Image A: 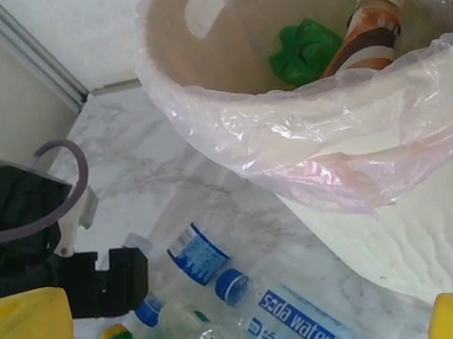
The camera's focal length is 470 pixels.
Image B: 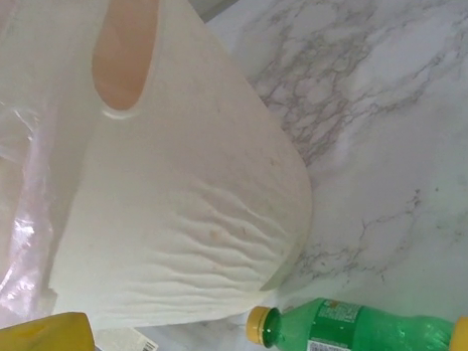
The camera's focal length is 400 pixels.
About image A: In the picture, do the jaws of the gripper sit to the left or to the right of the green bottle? left
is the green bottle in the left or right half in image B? right
